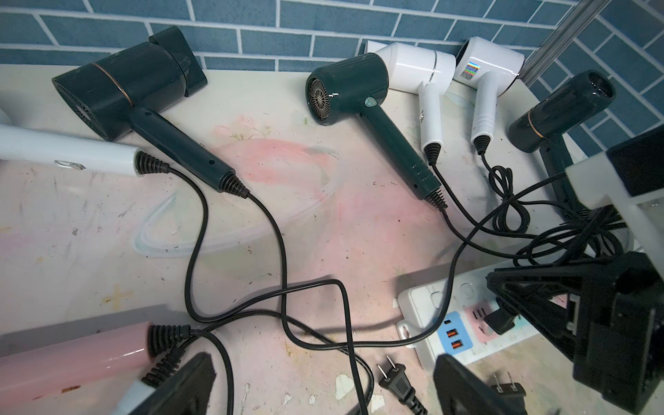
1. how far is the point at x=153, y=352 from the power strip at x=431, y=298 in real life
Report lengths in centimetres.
Roughly 25.8 cm
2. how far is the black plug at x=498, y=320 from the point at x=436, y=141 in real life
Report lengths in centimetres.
Roughly 25.0 cm
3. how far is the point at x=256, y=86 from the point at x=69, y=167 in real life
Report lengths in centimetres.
Roughly 25.0 cm
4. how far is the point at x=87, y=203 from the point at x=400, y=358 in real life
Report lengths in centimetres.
Roughly 36.3 cm
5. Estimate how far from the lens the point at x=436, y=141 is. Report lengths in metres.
Roughly 0.360 m
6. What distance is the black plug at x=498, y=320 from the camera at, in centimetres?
Roughly 21.0 cm
